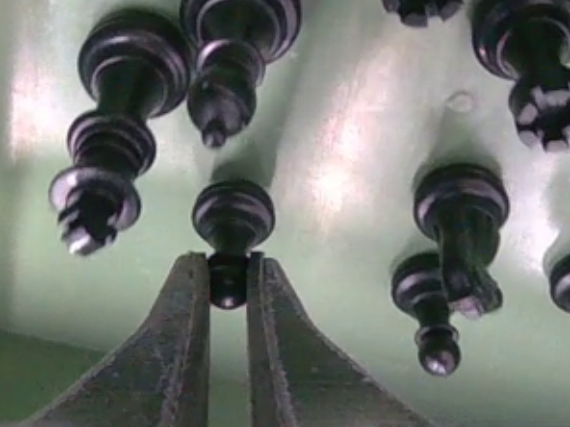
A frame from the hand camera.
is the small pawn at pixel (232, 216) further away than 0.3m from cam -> no
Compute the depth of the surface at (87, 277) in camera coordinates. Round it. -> 0.18m
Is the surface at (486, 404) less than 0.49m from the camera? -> yes
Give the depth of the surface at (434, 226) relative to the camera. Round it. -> 0.16m
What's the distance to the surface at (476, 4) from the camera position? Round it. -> 0.13m
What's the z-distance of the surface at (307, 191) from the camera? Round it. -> 0.16m
